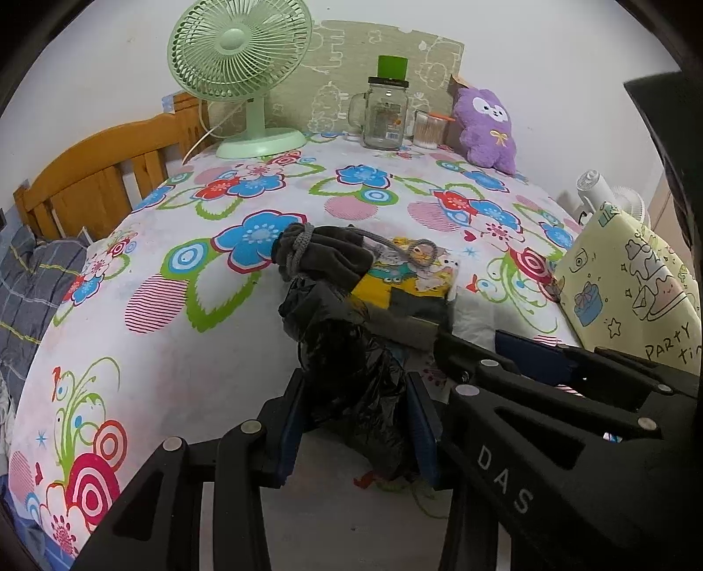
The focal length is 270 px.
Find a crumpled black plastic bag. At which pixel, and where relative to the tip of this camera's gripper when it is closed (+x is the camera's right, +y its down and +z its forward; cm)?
[347, 352], offset (-0.2, -1.9, -3.4)

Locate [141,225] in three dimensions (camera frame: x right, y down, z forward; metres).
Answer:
(-0.244, -0.094, 0.229)

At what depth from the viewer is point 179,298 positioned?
0.16m

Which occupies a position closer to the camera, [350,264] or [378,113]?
[350,264]

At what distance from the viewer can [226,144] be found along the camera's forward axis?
1.253 ft

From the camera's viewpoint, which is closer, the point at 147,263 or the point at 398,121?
the point at 147,263

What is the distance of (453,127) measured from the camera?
0.47 m

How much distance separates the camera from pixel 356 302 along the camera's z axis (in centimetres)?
14.0

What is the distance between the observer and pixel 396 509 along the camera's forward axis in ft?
0.30

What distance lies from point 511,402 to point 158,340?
184mm

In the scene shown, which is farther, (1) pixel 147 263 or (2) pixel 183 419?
(1) pixel 147 263

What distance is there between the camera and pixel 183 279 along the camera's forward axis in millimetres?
176

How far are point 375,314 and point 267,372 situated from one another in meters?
0.06

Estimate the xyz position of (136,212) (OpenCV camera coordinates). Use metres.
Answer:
(-0.284, -0.124, 0.251)

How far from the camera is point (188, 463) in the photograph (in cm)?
5.9

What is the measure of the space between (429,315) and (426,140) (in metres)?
0.50

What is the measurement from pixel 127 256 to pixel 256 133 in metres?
0.33

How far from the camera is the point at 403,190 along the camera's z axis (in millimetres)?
298
